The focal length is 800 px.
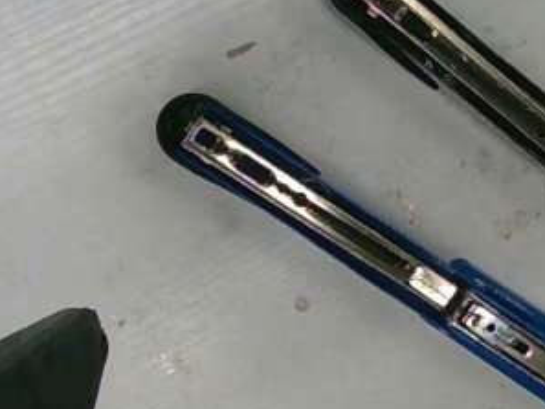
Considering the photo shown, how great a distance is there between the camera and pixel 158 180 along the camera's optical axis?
331 mm

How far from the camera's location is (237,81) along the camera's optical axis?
1.065 feet

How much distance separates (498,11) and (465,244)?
101 mm

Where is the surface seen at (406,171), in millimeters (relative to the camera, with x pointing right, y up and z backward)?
(58, 14, -337)

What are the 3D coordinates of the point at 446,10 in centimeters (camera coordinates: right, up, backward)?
(7.2, 8.0, -32.4)

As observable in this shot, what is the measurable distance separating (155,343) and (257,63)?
0.126 m

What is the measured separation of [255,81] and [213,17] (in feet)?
0.097

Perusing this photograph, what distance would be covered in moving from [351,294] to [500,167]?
0.085 metres

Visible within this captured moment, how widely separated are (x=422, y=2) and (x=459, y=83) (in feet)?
0.113

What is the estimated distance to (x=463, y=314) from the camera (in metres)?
0.327

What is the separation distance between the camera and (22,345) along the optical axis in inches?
4.83

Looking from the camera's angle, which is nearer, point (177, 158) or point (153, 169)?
point (177, 158)

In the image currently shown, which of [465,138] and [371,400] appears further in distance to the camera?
[371,400]

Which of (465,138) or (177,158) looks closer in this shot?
(177,158)

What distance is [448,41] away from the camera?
0.300 meters

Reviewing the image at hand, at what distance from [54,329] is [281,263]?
0.213 m

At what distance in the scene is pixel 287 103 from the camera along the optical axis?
32.8 cm

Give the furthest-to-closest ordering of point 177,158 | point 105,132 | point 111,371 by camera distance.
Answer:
1. point 111,371
2. point 105,132
3. point 177,158

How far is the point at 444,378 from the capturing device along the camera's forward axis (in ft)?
1.179

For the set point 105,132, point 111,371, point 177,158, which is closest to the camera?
point 177,158

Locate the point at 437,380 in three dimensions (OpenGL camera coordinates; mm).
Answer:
(77, -81, -359)

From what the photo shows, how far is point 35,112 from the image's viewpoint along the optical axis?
12.67 inches

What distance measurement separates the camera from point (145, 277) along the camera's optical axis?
0.339 m
